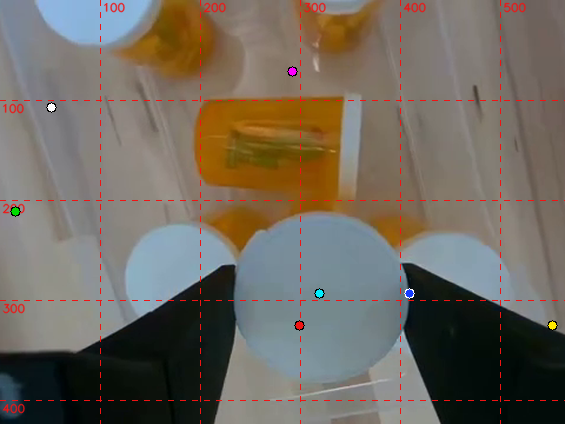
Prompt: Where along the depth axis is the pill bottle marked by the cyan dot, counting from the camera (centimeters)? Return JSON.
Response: {"estimate_cm": 9.9}

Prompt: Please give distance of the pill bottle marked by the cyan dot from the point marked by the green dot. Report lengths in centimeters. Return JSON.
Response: {"estimate_cm": 20.4}

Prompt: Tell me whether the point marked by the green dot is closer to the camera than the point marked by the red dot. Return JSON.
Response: {"estimate": false}

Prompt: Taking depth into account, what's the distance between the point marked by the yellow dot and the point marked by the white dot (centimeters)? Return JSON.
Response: {"estimate_cm": 28.7}

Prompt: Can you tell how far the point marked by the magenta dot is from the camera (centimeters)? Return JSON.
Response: {"estimate_cm": 18.9}

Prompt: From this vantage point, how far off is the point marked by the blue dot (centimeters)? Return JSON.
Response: {"estimate_cm": 9.7}

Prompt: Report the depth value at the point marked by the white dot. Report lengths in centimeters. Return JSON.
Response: {"estimate_cm": 20.8}

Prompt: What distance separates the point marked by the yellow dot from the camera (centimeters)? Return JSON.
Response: {"estimate_cm": 18.8}

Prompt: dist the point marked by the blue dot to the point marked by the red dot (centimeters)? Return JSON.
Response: {"estimate_cm": 2.9}

